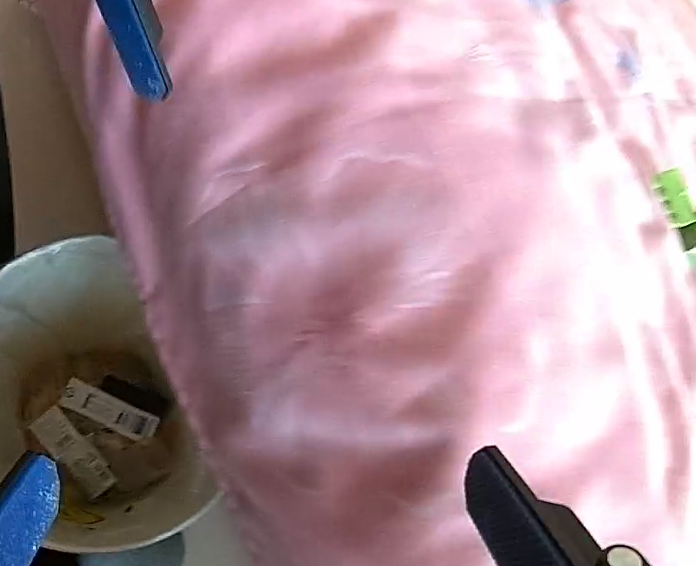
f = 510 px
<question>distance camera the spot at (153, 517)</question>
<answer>35.9 cm</answer>
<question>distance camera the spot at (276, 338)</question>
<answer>20.2 cm</answer>
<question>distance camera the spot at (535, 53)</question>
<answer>31.2 cm</answer>
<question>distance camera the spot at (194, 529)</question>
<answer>62.0 cm</answer>
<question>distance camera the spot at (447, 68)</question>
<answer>23.5 cm</answer>
